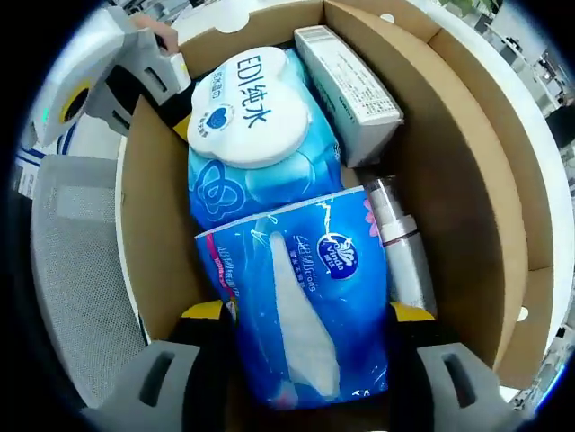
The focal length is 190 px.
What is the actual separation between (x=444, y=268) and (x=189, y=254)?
155 millimetres

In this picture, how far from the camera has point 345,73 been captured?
82 mm

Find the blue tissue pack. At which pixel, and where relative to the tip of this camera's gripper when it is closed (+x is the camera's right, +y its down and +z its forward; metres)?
(301, 305), offset (-0.012, -0.018, -0.051)

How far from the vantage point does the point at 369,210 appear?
0.275ft

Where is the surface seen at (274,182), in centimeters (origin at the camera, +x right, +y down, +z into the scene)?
(-1.4, -1.9, 9.1)

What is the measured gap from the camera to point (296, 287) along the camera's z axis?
0.079 meters

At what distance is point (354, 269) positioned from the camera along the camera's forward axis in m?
0.078

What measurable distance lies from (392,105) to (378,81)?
0.064 ft

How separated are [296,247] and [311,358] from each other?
52 mm

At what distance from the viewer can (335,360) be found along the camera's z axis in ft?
0.231

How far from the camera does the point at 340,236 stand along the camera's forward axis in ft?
0.257

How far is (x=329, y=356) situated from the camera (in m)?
0.070

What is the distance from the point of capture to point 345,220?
0.261 ft

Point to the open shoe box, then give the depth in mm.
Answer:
[448,154], 61 mm

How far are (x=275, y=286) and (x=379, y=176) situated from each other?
0.110m

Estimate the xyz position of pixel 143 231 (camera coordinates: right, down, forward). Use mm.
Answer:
(-80, 6, 70)
